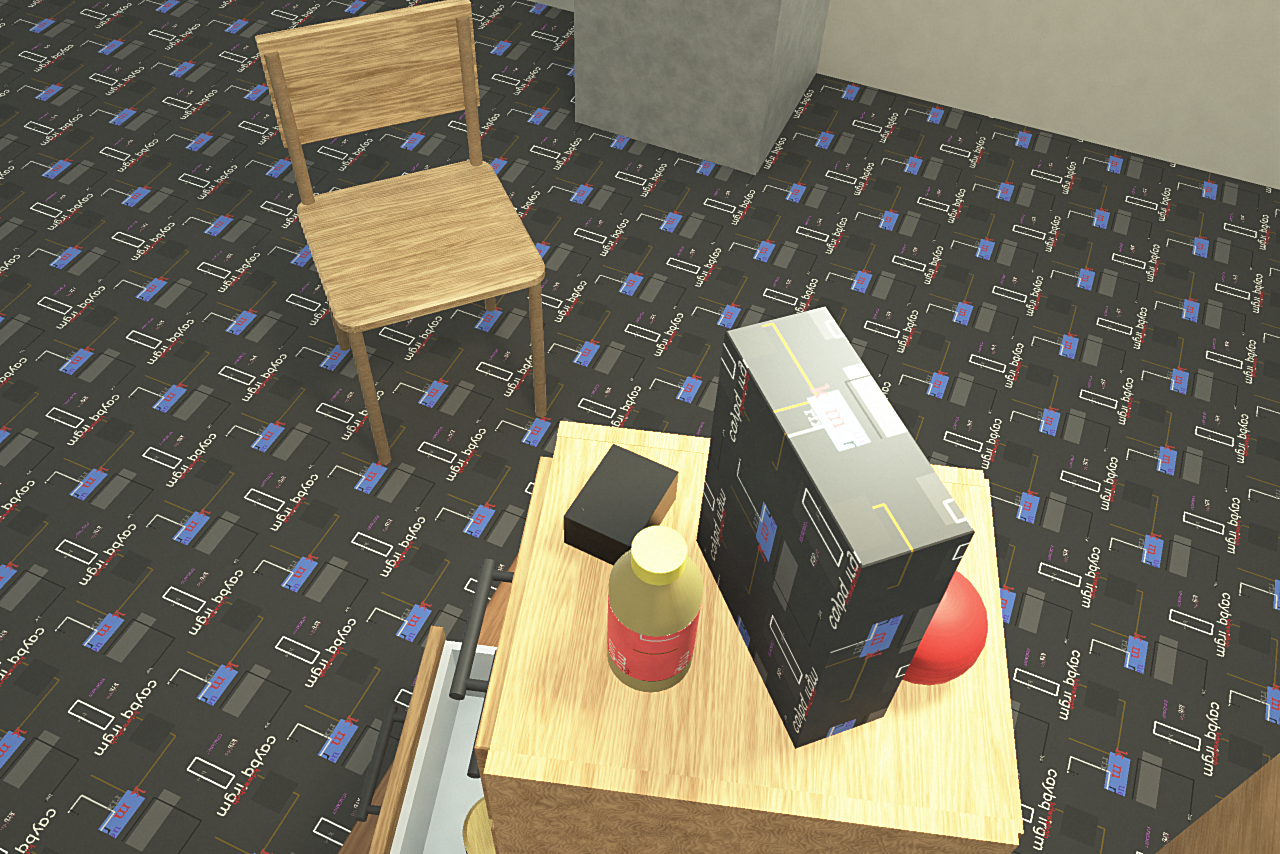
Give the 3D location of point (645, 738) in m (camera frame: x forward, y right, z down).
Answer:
(0.650, 0.003, 0.185)

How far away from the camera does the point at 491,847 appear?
900mm

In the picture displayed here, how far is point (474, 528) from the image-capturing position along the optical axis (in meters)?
2.401

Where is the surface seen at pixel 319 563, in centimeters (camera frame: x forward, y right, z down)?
(233.1, -68.3, 29.1)

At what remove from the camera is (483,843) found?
901mm

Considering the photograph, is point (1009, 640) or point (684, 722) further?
point (1009, 640)

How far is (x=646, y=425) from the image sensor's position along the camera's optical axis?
260.2 cm

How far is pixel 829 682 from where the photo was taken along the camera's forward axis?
0.585 meters

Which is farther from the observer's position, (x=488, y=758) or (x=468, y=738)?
(x=468, y=738)

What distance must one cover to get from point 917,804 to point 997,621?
0.140 metres

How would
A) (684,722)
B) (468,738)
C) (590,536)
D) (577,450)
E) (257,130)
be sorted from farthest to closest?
(257,130) → (468,738) → (577,450) → (590,536) → (684,722)

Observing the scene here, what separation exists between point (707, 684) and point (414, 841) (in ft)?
1.432

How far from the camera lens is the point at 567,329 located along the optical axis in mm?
2791

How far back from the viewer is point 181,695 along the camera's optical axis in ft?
6.997

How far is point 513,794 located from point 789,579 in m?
0.219

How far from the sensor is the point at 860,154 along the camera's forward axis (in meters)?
3.294

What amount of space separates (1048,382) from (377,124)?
171.6cm
